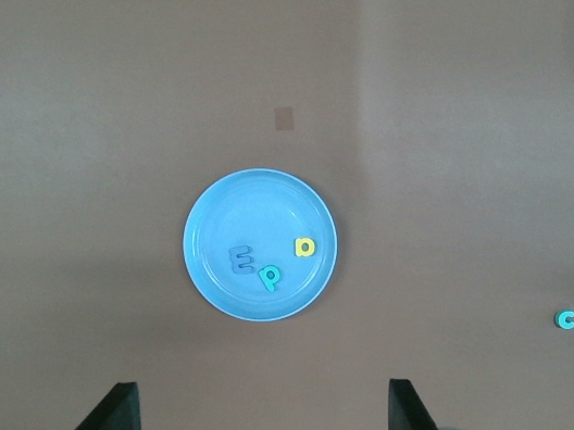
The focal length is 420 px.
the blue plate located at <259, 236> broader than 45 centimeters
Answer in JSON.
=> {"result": false}
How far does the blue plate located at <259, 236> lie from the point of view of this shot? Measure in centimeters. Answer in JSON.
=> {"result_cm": 55.7}
